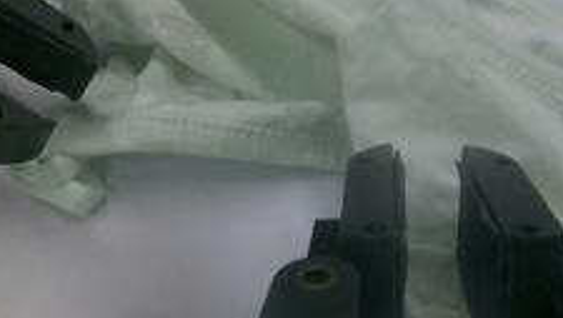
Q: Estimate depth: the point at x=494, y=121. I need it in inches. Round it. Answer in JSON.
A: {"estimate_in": 4}
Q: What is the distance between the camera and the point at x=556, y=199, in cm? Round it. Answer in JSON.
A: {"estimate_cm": 10}
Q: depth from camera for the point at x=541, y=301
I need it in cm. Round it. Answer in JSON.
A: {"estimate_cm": 7}
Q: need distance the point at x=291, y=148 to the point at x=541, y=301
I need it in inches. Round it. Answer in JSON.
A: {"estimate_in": 3}
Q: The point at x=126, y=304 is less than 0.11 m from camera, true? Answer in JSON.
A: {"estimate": false}
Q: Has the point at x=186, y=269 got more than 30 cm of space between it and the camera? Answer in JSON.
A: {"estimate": false}
